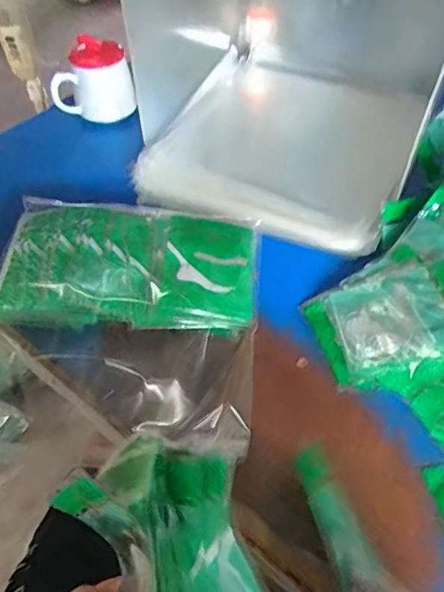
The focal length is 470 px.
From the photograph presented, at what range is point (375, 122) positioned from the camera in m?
0.760

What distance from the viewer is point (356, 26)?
0.681 m

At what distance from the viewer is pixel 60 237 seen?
1.691 feet

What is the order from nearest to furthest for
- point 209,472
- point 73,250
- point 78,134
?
point 209,472 < point 73,250 < point 78,134

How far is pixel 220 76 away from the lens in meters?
0.744

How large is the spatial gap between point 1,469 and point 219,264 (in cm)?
92.2

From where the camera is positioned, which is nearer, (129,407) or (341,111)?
(129,407)

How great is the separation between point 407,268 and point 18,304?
406mm

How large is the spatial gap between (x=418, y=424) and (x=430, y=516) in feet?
0.259

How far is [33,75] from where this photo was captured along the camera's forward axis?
1096mm

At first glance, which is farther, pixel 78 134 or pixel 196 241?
pixel 78 134

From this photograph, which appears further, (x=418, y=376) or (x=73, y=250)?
(x=73, y=250)

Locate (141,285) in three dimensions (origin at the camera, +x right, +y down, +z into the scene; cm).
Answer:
(-8.5, -1.1, 49.7)

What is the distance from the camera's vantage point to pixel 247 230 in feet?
1.836

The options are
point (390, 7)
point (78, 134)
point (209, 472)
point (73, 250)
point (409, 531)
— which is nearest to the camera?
point (209, 472)

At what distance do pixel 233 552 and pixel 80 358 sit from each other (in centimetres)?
26.3

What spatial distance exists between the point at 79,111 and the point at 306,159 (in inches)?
15.80

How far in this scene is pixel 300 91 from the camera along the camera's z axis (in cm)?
79.4

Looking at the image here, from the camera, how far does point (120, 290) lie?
0.488m

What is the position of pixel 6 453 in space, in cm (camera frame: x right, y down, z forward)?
(-52.0, 38.0, 113.9)

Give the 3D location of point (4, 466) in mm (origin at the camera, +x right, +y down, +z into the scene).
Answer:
(-522, 409, 1135)

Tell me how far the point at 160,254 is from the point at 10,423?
873mm

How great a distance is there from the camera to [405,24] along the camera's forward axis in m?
0.655
